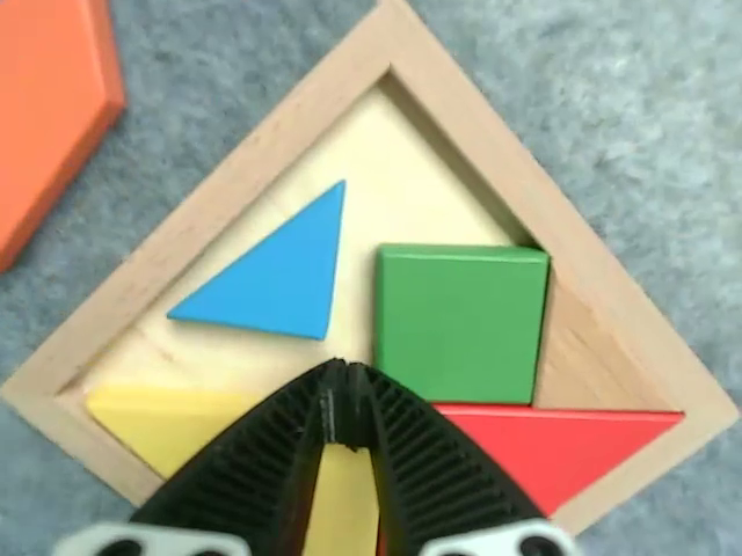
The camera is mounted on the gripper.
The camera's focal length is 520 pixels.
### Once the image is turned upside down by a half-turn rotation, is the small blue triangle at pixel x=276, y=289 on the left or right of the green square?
right

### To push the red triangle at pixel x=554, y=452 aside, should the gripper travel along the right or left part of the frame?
right

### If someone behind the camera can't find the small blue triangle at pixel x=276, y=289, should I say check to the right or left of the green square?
left

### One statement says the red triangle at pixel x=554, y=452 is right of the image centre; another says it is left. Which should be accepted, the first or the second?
the first

